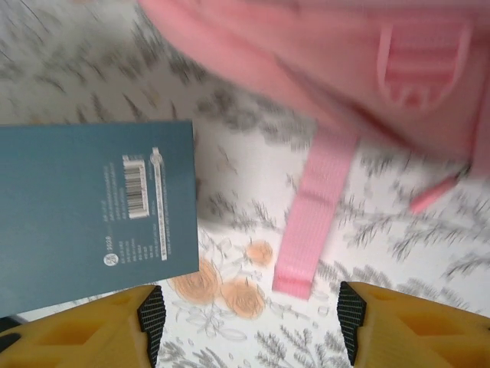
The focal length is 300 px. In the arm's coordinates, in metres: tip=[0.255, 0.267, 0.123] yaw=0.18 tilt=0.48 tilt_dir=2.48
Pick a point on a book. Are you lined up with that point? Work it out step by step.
Book: pixel (99, 218)
Spot straight below the gripper: (303, 224)
Offset right in the picture: about -0.090 m
Offset up in the picture: about 0.014 m
Picture right, in the arm's axes = (cos(yaw), sin(yaw)) = (cos(0.18), sin(0.18)) = (0.984, 0.179)
Picture up, in the arm's axes = (-sin(yaw), cos(yaw)) = (-0.179, 0.984)
Move = offset right * picture right + offset up * picture up = -0.090 * (0.984, 0.179) + 0.014 * (-0.179, 0.984) = (-0.091, -0.002) m
Target = tip + move = (0.255, 0.267) + (-0.091, -0.002) = (0.164, 0.265) m
Length of the move = sqrt((-0.091)^2 + (-0.002)^2) = 0.091 m
Lined up (within 0.02 m)? 0.091 >= 0.02, so no
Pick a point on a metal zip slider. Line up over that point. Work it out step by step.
Metal zip slider: pixel (431, 195)
Spot straight below the gripper: (303, 224)
Offset right in the picture: about 0.074 m
Offset up in the picture: about 0.020 m
Picture right, in the arm's axes = (cos(yaw), sin(yaw)) = (cos(0.18), sin(0.18)) = (0.984, 0.179)
Picture up, in the arm's axes = (-sin(yaw), cos(yaw)) = (-0.179, 0.984)
Move = offset right * picture right + offset up * picture up = 0.074 * (0.984, 0.179) + 0.020 * (-0.179, 0.984) = (0.069, 0.033) m
Target = tip + move = (0.255, 0.267) + (0.069, 0.033) = (0.324, 0.300) m
Length of the move = sqrt(0.069^2 + 0.033^2) = 0.076 m
Lined up already (within 0.02 m)? 0.076 >= 0.02, so no
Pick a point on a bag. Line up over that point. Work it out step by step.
Bag: pixel (385, 70)
Spot straight below the gripper: (303, 224)
Offset right in the picture: about 0.043 m
Offset up in the picture: about 0.081 m
Picture right, in the arm's axes = (cos(yaw), sin(yaw)) = (cos(0.18), sin(0.18)) = (0.984, 0.179)
Picture up, in the arm's axes = (-sin(yaw), cos(yaw)) = (-0.179, 0.984)
Move = offset right * picture right + offset up * picture up = 0.043 * (0.984, 0.179) + 0.081 * (-0.179, 0.984) = (0.028, 0.087) m
Target = tip + move = (0.255, 0.267) + (0.028, 0.087) = (0.283, 0.354) m
Length of the move = sqrt(0.028^2 + 0.087^2) = 0.091 m
Lined up already (within 0.02 m)? 0.091 >= 0.02, so no
